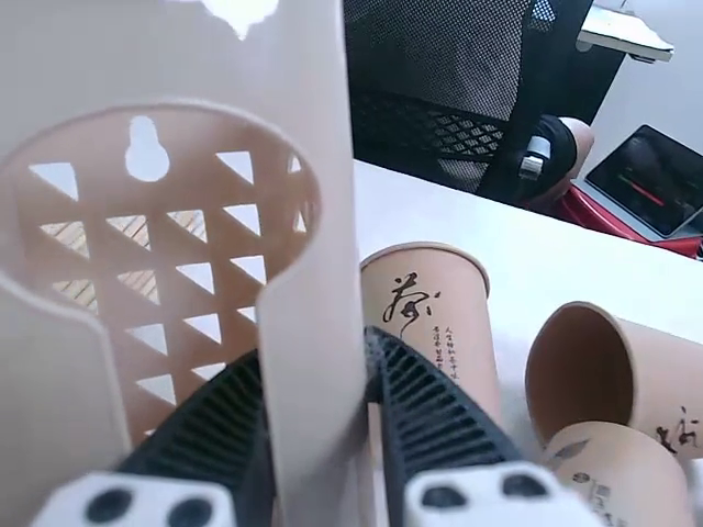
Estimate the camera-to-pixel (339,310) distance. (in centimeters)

From where the picture was taken, pixel (339,310) is about 9.9 cm away.

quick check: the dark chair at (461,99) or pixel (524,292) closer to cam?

Looking at the dark chair at (461,99) and pixel (524,292), what sits nearer the lens is pixel (524,292).

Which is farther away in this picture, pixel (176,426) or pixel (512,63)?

Between pixel (176,426) and pixel (512,63), the one lying at greater depth is pixel (512,63).

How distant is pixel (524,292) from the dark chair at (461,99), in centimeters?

The actual distance between the dark chair at (461,99) and pixel (524,292) is close to 38.6 cm.

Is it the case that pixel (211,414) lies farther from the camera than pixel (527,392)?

Nope

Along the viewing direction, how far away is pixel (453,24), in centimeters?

The distance from the camera to pixel (453,24) is 59.9 cm.

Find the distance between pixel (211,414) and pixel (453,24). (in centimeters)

The estimated distance from pixel (453,24) to pixel (211,414) is 61.2 cm.

